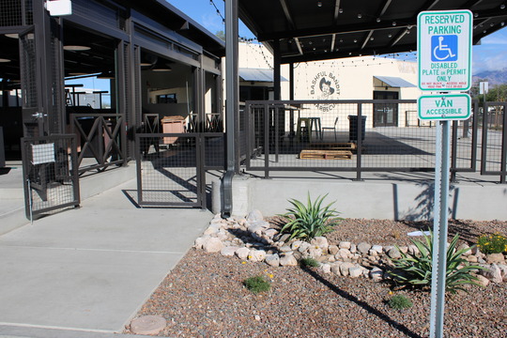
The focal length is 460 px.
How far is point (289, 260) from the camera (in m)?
4.89
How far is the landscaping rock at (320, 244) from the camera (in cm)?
535.5
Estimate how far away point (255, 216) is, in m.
6.68
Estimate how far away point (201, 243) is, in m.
5.52
